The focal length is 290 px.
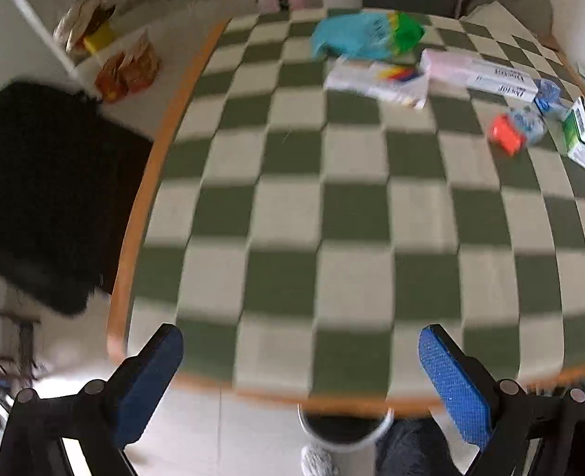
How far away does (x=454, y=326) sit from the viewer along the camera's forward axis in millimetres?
230

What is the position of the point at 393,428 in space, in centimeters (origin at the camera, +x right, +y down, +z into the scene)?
(25.5, 48.4, 57.6)

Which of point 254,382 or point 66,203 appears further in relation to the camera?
point 66,203

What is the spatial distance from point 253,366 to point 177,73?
1.99 metres

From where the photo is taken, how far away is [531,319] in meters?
0.21

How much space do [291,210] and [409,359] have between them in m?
0.19

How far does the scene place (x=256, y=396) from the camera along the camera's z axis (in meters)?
0.25

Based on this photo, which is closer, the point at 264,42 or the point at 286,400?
the point at 286,400

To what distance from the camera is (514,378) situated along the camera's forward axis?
0.653 ft

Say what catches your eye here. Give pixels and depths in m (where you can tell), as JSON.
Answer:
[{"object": "green-and-white checkered table", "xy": [344, 214], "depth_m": 0.287}, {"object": "white wrapper", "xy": [376, 78], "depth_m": 0.351}, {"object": "turquoise-and-green bag", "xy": [367, 35], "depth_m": 0.369}, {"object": "red label", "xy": [506, 133], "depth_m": 0.279}, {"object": "pink-and-white box", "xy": [476, 75], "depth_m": 0.316}, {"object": "black chair", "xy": [39, 196]}]

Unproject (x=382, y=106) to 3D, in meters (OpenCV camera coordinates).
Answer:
(0.117, -0.172, 0.333)

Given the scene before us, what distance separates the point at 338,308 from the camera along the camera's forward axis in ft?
0.84

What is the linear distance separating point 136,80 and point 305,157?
1895 millimetres

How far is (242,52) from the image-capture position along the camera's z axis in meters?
0.42

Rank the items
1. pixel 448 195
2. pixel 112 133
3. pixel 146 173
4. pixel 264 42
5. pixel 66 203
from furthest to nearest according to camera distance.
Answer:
pixel 112 133, pixel 66 203, pixel 264 42, pixel 146 173, pixel 448 195

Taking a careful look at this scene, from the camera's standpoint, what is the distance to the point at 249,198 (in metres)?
0.31

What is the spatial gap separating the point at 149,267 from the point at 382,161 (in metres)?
0.29

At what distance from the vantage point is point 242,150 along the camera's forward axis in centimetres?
33.6
